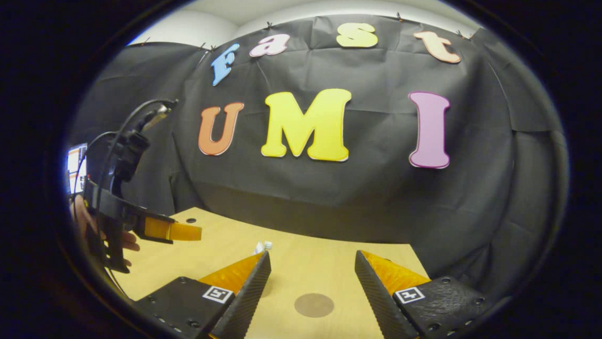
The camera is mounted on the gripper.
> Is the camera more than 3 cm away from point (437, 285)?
yes
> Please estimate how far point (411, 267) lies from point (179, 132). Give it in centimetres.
distance from point (411, 267) to point (179, 132) is roughly 143.7 cm
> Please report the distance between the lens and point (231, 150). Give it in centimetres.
The distance from the camera to point (231, 150) is 73.4 cm.
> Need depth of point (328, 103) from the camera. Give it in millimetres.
In this image, the depth of point (328, 103) is roughly 600 mm.
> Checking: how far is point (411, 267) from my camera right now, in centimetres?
Point (411, 267) lies at roughly 36.6 cm from the camera.
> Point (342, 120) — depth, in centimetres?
The estimated depth of point (342, 120) from the camera is 58.2 cm.
